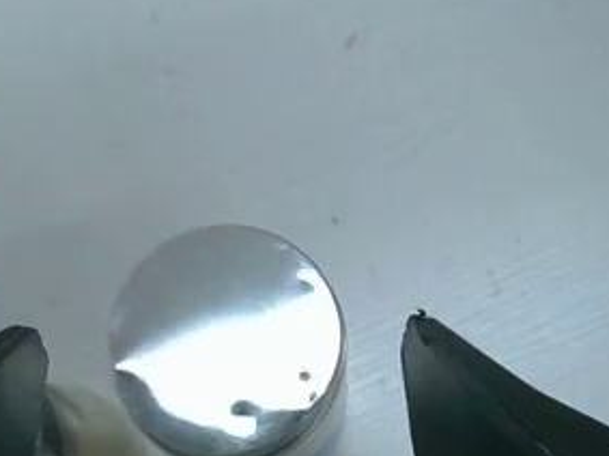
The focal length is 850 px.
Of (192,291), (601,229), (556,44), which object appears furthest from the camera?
(556,44)

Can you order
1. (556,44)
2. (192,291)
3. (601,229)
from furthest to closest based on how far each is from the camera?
(556,44)
(601,229)
(192,291)

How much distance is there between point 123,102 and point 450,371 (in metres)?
0.31

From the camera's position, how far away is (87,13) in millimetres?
414

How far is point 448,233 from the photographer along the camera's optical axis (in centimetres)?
36.8

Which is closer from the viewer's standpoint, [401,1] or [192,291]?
[192,291]

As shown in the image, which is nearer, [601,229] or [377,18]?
[601,229]

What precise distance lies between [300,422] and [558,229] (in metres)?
0.20

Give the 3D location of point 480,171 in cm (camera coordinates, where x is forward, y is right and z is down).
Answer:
(37.7, 7.7, -2.5)

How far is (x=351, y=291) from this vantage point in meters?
0.36

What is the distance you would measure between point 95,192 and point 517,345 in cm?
19.5

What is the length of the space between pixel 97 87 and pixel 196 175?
0.225 feet

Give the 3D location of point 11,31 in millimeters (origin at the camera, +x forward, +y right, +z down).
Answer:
(413, -146, -98)

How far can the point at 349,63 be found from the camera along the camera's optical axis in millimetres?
398

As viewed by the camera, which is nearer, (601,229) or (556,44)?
(601,229)

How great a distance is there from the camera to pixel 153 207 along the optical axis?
377mm

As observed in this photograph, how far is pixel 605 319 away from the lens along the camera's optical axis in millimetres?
352

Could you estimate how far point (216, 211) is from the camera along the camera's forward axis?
0.38 metres

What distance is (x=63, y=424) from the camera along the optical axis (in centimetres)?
23.8

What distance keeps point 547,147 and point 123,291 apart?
9.25 inches

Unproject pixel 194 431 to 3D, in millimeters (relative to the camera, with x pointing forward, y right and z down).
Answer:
(197, -26, 48)

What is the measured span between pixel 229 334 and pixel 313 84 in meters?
0.21

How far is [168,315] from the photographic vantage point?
0.671 ft
